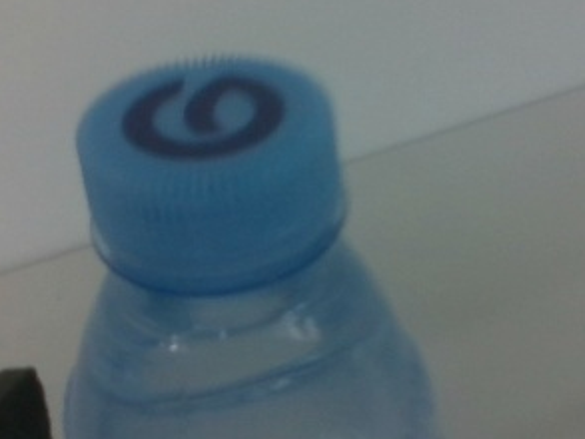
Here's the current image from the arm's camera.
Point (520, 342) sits 12.6 in from the camera.
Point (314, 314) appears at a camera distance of 13.6 in.
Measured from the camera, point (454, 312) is 13.2 in away.
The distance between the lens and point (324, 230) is 15.2 in.
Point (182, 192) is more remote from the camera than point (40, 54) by 2.3 in.
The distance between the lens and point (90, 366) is 13.1 in.
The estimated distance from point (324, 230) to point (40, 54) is 5.4 in.
